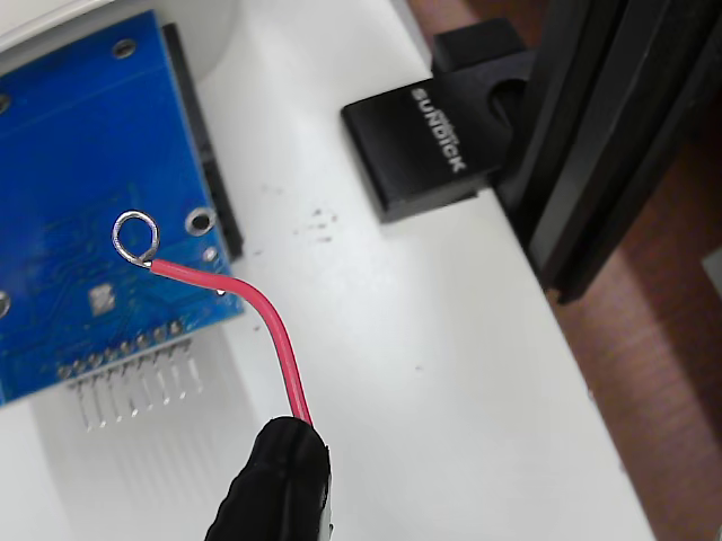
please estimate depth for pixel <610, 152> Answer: Pixel <610, 152> sits about 224 millimeters away.
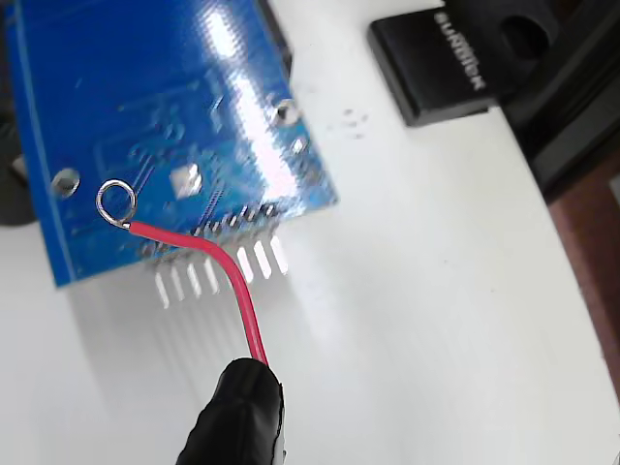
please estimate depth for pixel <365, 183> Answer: Pixel <365, 183> sits about 273 millimeters away.
